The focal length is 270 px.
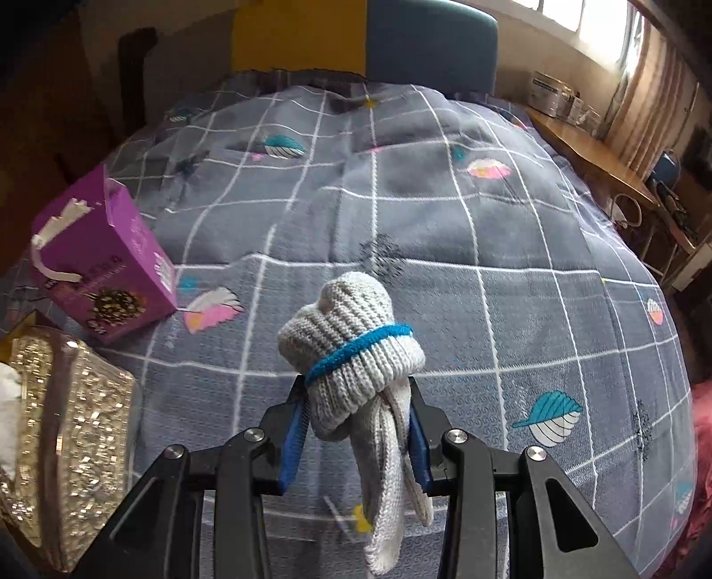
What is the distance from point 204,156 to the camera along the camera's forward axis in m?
0.34

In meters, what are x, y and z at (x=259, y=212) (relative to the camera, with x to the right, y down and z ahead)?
(-0.108, -0.113, 0.285)

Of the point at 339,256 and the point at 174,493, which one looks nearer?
the point at 174,493

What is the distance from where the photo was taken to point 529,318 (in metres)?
0.23

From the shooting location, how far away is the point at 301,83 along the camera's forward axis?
0.51 meters

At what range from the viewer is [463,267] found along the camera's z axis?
9.82 inches

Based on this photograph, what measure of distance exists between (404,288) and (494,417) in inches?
5.25

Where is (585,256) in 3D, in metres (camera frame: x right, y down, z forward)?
(0.304, -0.072, 0.257)

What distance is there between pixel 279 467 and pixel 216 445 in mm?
140

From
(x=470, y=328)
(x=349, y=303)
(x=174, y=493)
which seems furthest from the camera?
(x=470, y=328)

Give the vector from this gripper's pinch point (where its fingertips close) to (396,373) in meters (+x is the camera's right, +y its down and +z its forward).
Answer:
(0.013, -0.015, -0.038)

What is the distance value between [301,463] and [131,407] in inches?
5.58

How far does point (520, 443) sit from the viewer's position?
0.558ft

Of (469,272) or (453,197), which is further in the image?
(453,197)

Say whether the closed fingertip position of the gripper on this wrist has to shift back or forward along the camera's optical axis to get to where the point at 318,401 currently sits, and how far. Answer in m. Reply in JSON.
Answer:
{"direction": "back", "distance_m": 0.034}

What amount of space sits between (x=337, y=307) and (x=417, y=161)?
0.30 metres

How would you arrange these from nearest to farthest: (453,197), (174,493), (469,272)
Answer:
(174,493) → (469,272) → (453,197)

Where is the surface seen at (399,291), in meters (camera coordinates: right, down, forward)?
(0.040, -0.017, 0.234)

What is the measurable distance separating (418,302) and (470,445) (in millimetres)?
169

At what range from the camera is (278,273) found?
24.3 centimetres

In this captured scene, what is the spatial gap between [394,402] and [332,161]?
0.37 metres

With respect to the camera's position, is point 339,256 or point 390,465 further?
point 339,256

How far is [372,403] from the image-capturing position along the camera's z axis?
9.3 cm

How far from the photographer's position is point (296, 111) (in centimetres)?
41.4

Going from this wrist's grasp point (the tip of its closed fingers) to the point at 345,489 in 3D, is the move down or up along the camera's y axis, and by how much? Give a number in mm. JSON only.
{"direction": "down", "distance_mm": 84}

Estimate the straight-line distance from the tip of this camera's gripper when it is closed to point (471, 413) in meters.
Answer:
0.11

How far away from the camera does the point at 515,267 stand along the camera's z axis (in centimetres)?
25.3
